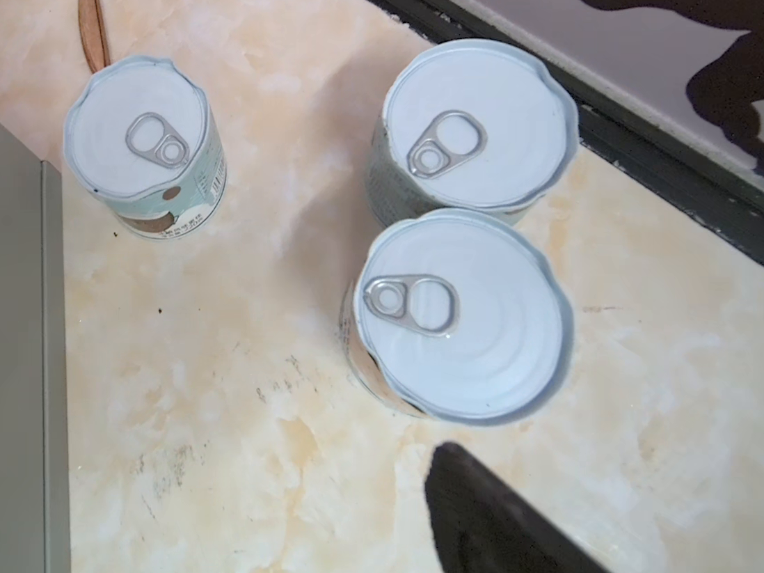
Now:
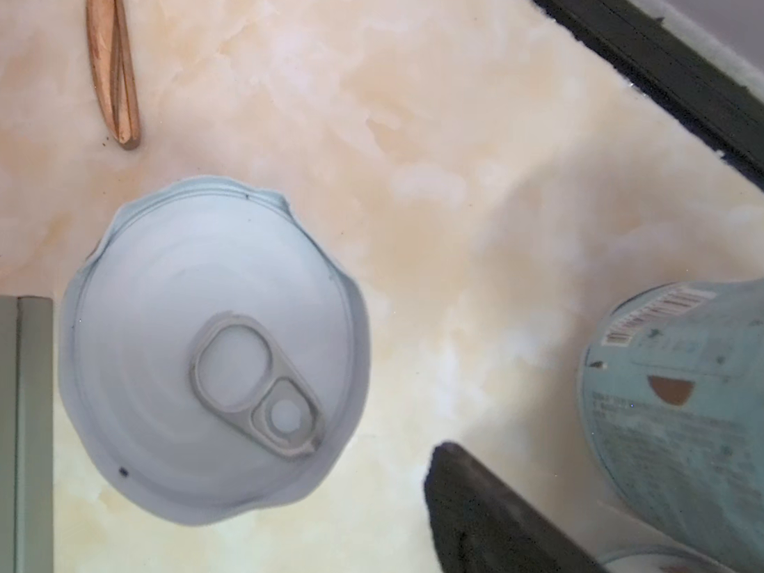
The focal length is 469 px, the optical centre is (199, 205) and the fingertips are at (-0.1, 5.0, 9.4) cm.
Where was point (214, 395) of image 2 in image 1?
[138, 147]
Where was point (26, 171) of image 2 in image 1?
[44, 104]
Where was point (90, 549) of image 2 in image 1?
[86, 306]
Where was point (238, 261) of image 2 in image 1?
[151, 91]
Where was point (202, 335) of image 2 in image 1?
[133, 124]
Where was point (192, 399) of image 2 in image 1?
[126, 149]
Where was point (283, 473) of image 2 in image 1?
[172, 176]
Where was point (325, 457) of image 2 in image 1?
[192, 169]
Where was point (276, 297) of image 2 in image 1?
[168, 103]
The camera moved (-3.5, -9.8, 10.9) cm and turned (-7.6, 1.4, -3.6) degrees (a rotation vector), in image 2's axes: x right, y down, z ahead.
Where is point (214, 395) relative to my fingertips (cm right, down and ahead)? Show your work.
In image 1: (138, 147)
Lens distortion: small
Corrected for the turn = (138, 147) rotated by (7.6, -1.4, 3.6) degrees = (130, 78)
Parallax in y = 78 - 395 = -317 px
Pixels from centre = 78 - 205 = -127 px
Depth = (focal length × move down - pixels from centre × move ahead) / parallax = (469 × (-9.8) - (-127) × 10.9) / (-317) = (-4596.2 - (-1384.3)) / (-317) = -3211.9 / (-317) = 10.1 cm
Right of the camera ≈ 0.3 cm
Down from the camera ≈ 3.9 cm
From the fingertips = (right, down, depth) - fingertips = (0.3, 3.9, 10.1) - (-0.1, 5.0, 9.4) = (0.4, -1.1, 0.7) cm
Would the fingertips close on that exact spot? maybe
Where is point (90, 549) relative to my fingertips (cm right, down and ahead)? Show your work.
In image 1: (86, 306)
Lens distortion: small
Corrected for the turn = (86, 306) rotated by (7.6, -1.4, 3.6) degrees = (72, 235)
Parallax in y = 235 - 549 = -314 px
Pixels from centre = 235 - 205 = 30 px
Depth = (focal length × move down - pixels from centre × move ahead) / parallax = (469 × (-9.8) - 30 × 10.9) / (-314) = (-4596.2 - 327) / (-314) = -4923.2 / (-314) = 15.7 cm
Right of the camera ≈ -3.7 cm
Down from the camera ≈ 10.8 cm
From the fingertips = (right, down, depth) - fingertips = (-3.7, 10.8, 15.7) - (-0.1, 5.0, 9.4) = (-3.6, 5.8, 6.3) cm
Would the fingertips close on that exact spot? no
